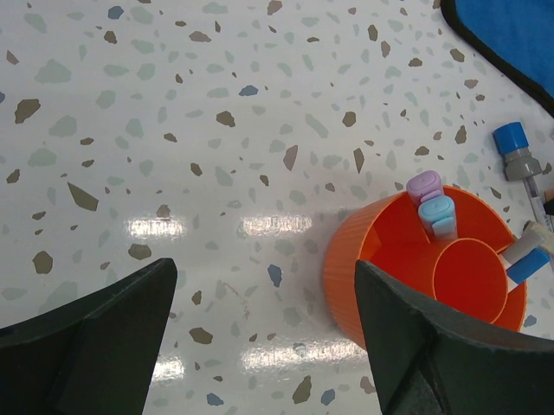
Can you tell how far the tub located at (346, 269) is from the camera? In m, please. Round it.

0.25 m

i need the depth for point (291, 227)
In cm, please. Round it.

33 cm

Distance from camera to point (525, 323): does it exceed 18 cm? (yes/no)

yes

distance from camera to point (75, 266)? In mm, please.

280 mm

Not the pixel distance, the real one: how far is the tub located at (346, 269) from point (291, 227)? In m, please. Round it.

0.09 m

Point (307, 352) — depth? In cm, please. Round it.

31 cm

